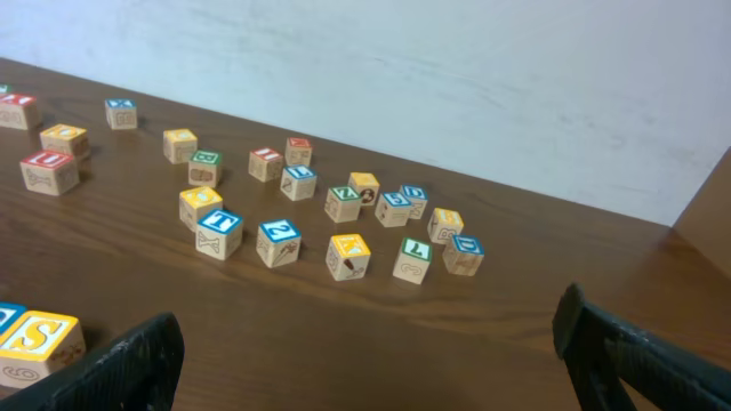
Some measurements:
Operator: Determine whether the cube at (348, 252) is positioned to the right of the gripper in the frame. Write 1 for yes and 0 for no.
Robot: 0
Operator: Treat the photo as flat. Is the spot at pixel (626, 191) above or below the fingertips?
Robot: above
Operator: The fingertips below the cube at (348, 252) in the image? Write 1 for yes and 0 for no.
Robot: 1
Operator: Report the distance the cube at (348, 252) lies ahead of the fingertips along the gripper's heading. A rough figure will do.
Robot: 8 in
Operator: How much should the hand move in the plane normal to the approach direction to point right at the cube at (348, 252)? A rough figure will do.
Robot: 1 in left; 4 in down
